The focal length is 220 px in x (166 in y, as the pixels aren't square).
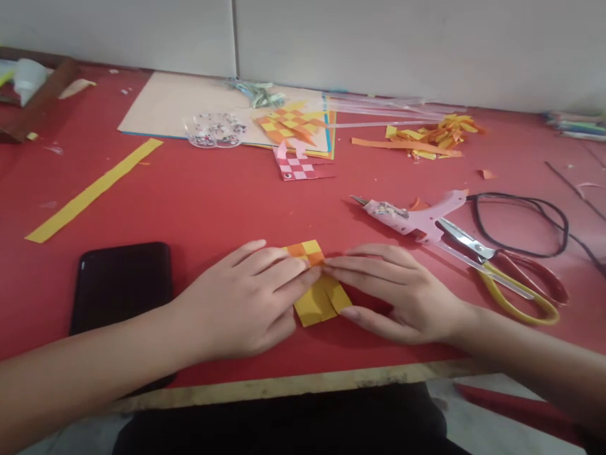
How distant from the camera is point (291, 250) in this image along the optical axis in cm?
25.6

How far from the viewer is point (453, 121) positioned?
40.2 centimetres

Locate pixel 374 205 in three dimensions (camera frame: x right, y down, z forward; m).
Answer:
(0.089, -0.037, 0.287)

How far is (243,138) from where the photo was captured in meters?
0.32

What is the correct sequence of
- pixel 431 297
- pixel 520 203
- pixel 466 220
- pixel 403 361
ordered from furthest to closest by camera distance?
pixel 520 203 > pixel 466 220 > pixel 403 361 > pixel 431 297

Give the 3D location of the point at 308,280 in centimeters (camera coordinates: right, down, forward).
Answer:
(0.5, 6.9, 22.3)

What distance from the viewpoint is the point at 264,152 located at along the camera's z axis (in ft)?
1.04

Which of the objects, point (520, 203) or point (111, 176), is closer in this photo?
point (111, 176)

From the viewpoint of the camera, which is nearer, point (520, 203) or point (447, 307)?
point (447, 307)

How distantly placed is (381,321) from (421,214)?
175 millimetres

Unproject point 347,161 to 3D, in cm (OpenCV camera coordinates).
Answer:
(6.7, -13.5, 34.4)

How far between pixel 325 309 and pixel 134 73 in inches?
21.79

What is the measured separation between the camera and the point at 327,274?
0.25m

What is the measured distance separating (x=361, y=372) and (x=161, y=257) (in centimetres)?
24.0

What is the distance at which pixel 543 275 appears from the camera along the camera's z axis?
1.019 ft

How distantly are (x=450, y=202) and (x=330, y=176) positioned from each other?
0.523ft

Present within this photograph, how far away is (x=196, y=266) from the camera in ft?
0.75

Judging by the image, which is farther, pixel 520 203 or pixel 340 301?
pixel 520 203

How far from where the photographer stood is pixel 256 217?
267 mm

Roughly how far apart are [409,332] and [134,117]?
1.551 ft

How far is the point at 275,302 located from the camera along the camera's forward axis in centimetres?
18.8

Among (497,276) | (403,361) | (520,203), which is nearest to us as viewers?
(403,361)

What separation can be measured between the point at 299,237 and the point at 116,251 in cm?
18.9
